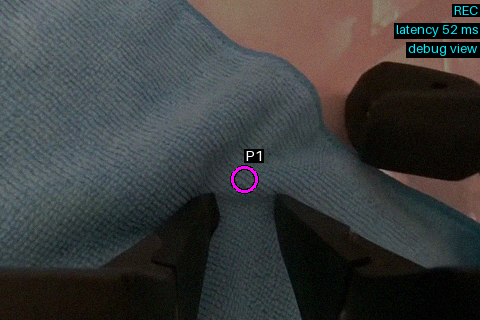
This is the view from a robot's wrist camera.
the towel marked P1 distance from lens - 10.7 centimeters
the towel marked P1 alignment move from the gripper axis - 0.1 centimeters right and 1.3 centimeters up
